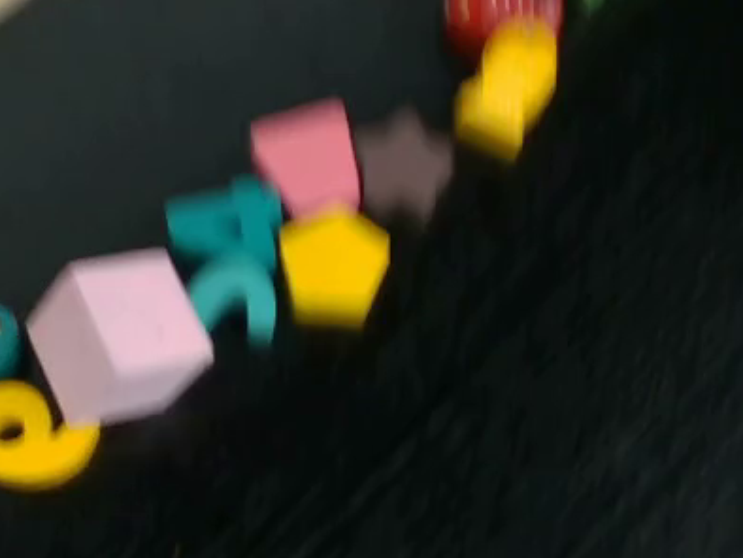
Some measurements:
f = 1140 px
Q1. Grasp planning: width of the small flat yellow pentagon?
(A) 33mm (B) 9mm (C) 5mm (D) 18mm
A1. A

Q2. Estimate the camera's range to the small flat yellow pentagon.
(A) 52mm (B) 188mm (C) 357mm (D) 99mm
A2. C

